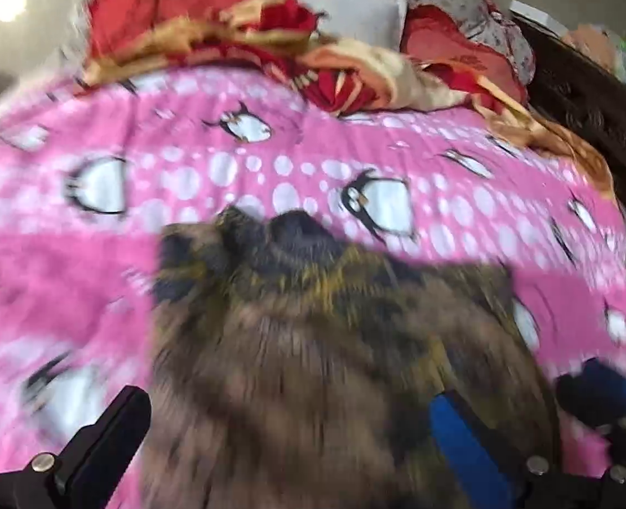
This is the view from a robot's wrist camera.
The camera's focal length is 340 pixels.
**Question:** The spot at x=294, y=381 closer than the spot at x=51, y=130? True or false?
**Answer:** true

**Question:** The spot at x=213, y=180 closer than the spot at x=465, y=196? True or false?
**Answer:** true

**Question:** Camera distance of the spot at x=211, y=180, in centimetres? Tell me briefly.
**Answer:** 20.1 centimeters.

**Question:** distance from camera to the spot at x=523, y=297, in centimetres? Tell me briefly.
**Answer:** Roughly 21.8 centimeters.

